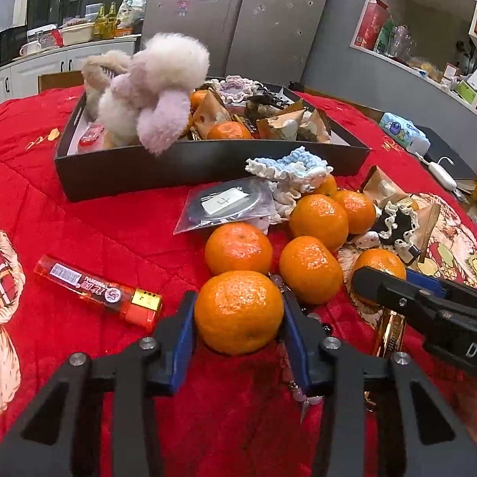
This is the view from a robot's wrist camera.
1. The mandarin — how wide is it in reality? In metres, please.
0.039 meters
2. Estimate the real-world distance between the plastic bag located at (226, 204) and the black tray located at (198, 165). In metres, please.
0.048 meters
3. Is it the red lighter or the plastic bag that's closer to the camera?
the red lighter
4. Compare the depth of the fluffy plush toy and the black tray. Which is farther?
the black tray
